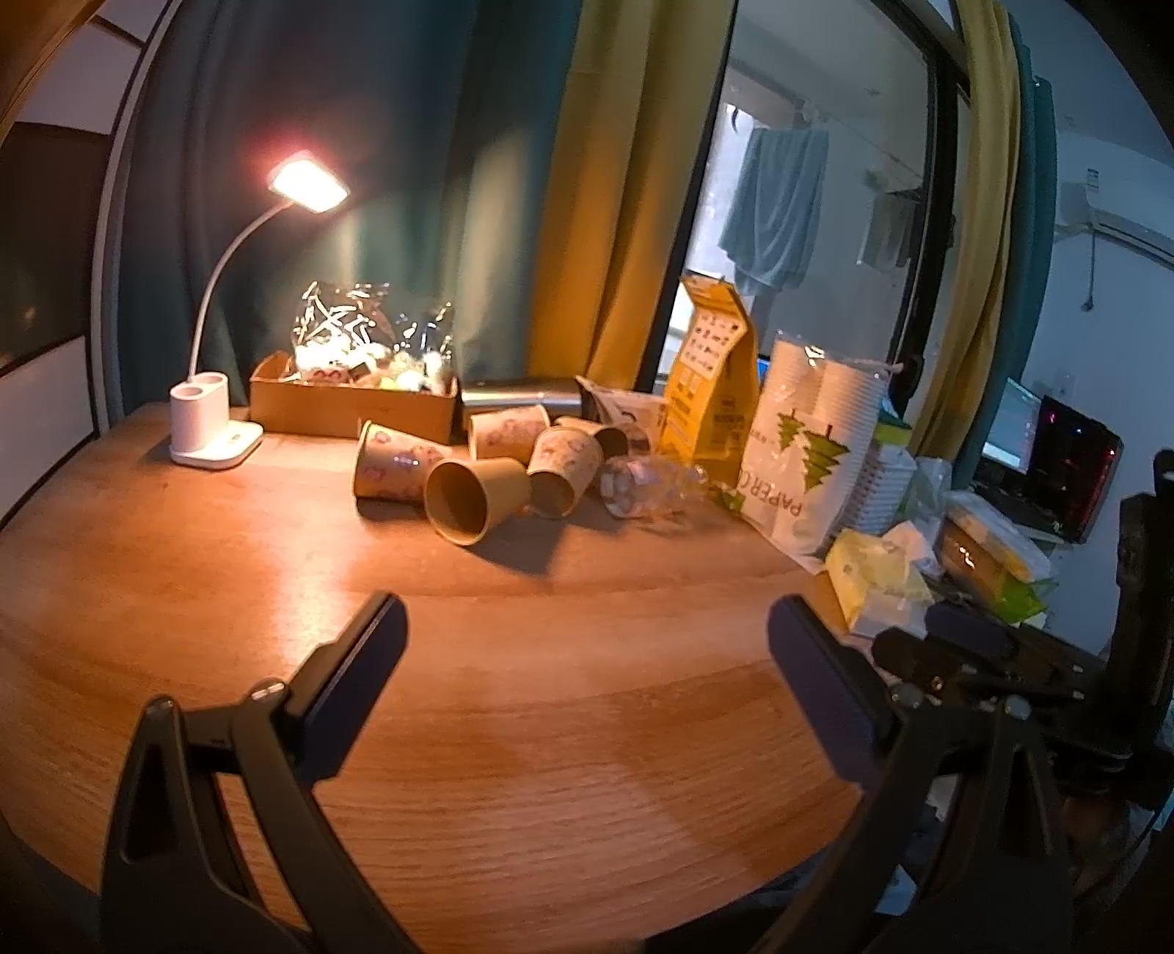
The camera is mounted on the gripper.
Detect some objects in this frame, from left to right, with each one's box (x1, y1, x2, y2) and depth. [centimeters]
- white desk lamp: [170, 152, 349, 470]; 34.7 cm
- cardboard box: [250, 352, 457, 444]; 43.0 cm
- clear plastic bag: [291, 281, 455, 395]; 50.4 cm
- brown paper cup: [353, 421, 451, 503]; 35.5 cm
- brown paper cup: [424, 458, 531, 546]; 38.8 cm
- brown paper cup: [469, 405, 550, 465]; 49.1 cm
- yellow curtain: [528, 0, 734, 387]; 62.4 cm
- brown paper cup: [528, 426, 604, 518]; 42.7 cm
- brown paper cup: [558, 417, 630, 460]; 51.2 cm
- clear plastic bottle: [599, 455, 708, 519]; 44.8 cm
- yellow paper bag: [659, 276, 758, 487]; 52.0 cm
- blue towel: [718, 127, 829, 295]; 141.7 cm
- paper cup pack: [734, 338, 889, 556]; 42.4 cm
- yellow tissue pack: [825, 530, 933, 638]; 32.7 cm
- clear plastic bag: [900, 457, 952, 545]; 45.2 cm

